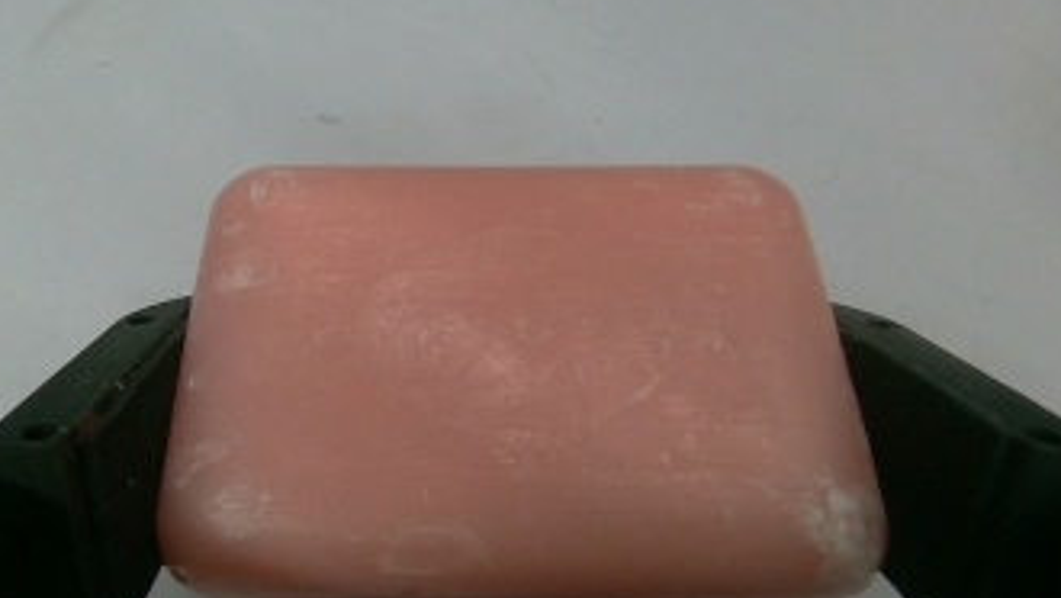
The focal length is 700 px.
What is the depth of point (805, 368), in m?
0.07
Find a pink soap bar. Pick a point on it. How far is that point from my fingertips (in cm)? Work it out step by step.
Where the fingertips would meet: pixel (494, 362), depth ≈ 11.2 cm
Pink soap bar: pixel (519, 403), depth ≈ 7.3 cm
Forward = object depth − fingertip depth = 7.3 − 11.2 = -3.9 cm
Right of the fingertips ≈ -0.1 cm
Down from the fingertips ≈ 0.1 cm
Total distance = √(forward² + right² + down²) = √((-3.9)² + (-0.1)² + 0.1²) = 3.9 cm
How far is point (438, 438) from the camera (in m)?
0.07
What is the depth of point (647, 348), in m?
0.07
